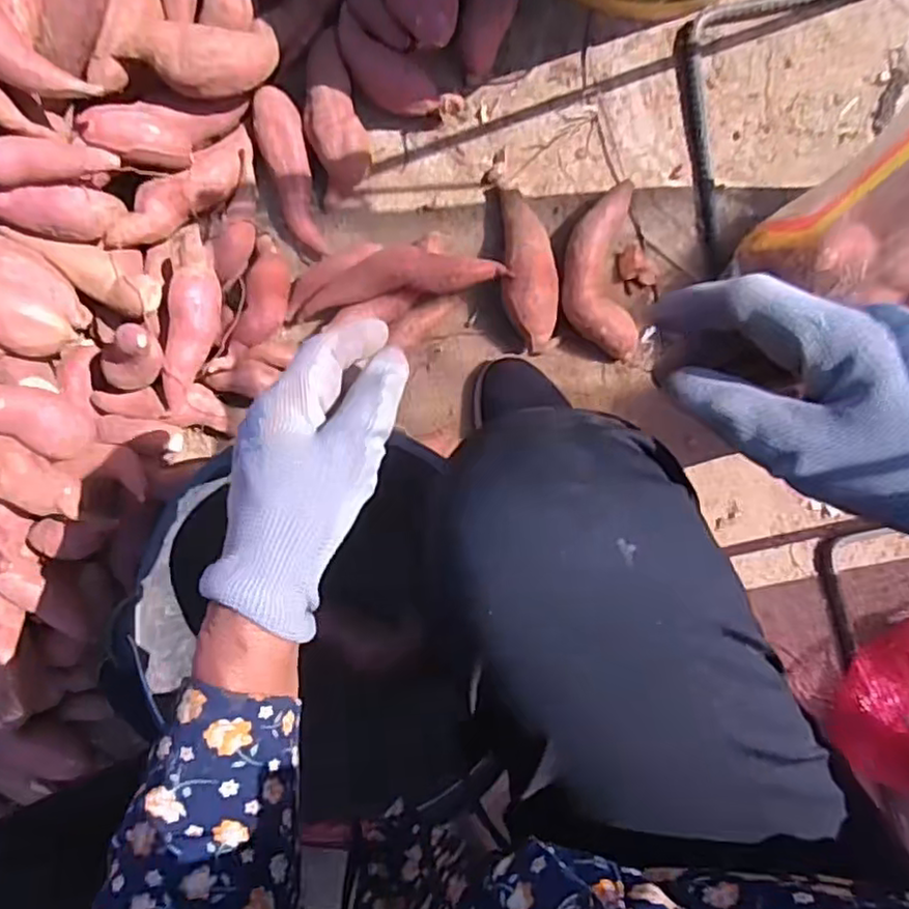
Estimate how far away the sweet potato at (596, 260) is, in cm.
65.5
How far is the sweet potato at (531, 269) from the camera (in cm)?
64.1
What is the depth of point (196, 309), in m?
0.609
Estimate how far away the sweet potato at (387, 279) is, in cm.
63.2
